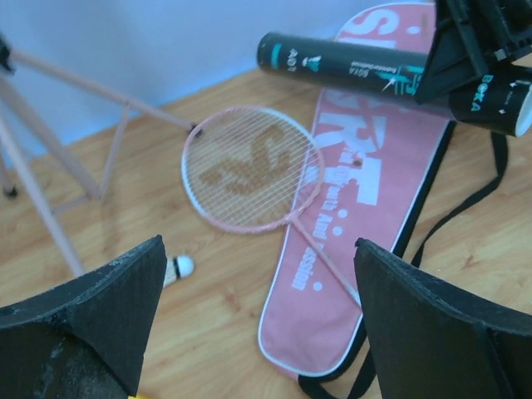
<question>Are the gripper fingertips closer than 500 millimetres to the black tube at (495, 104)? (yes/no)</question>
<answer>yes</answer>
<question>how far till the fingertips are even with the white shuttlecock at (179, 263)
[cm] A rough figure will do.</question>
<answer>Approximately 14 centimetres.</answer>
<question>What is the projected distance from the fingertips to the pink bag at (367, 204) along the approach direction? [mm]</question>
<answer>207 millimetres.</answer>
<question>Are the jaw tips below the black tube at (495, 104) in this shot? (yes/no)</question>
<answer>Yes.</answer>
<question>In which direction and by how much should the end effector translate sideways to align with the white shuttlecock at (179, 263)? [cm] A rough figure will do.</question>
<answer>Probably 10 centimetres left.</answer>
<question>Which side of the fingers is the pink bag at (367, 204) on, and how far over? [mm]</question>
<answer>Roughly 134 millimetres right.</answer>
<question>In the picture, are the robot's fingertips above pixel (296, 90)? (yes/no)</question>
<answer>No.</answer>
